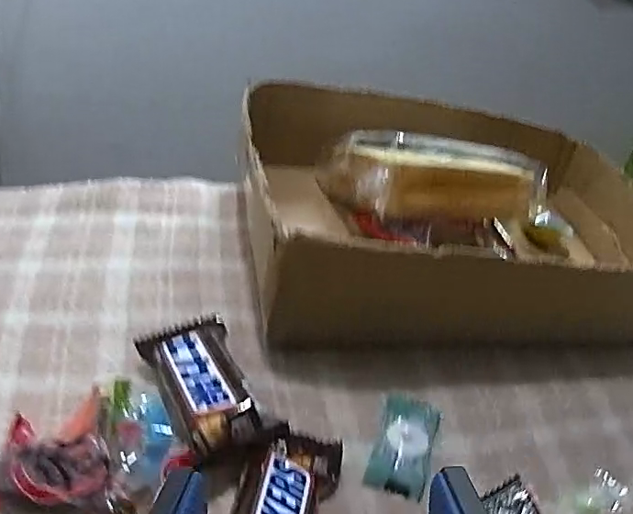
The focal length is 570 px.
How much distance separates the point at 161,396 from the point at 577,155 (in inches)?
13.53

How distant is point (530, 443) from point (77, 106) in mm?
680

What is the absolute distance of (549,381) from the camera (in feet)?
0.885

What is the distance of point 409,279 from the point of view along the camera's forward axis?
23.1cm

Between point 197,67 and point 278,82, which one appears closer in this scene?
point 278,82

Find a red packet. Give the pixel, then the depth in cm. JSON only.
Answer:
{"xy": [37, 477], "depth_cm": 14.7}

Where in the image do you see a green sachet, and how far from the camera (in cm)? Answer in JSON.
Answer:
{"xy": [403, 446], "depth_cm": 21.6}

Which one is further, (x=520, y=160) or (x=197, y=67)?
(x=197, y=67)

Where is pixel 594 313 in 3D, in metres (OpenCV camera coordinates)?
(0.146, 0.026, 0.270)

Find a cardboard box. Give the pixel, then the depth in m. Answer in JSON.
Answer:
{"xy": [467, 312], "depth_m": 0.251}

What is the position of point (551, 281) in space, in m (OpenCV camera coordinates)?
(0.108, 0.009, 0.245)

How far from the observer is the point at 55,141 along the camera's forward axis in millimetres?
710

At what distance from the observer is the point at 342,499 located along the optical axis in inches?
7.76

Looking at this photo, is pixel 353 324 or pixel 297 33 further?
pixel 297 33

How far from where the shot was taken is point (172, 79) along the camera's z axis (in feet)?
2.295

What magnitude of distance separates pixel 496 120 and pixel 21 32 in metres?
0.575

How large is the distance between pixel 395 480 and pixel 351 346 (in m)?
0.072

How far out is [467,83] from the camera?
0.795m

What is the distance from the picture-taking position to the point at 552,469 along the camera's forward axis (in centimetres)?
22.4

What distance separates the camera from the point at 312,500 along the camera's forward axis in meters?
0.180
